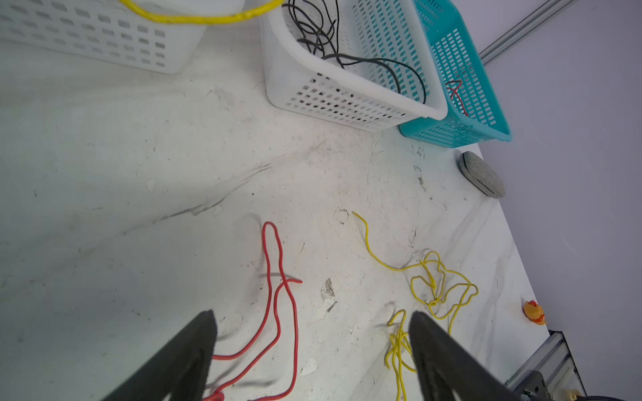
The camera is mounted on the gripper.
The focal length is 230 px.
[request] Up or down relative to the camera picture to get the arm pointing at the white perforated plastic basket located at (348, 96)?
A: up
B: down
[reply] A: up
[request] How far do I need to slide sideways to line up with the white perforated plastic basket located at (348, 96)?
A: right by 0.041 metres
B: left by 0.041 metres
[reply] A: right by 0.041 metres
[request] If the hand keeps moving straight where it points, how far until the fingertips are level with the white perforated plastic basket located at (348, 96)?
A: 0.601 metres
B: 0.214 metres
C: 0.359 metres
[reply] B: 0.214 metres
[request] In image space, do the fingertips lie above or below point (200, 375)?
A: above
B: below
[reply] A: above
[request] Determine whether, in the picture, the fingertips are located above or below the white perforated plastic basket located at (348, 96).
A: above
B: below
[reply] B: below
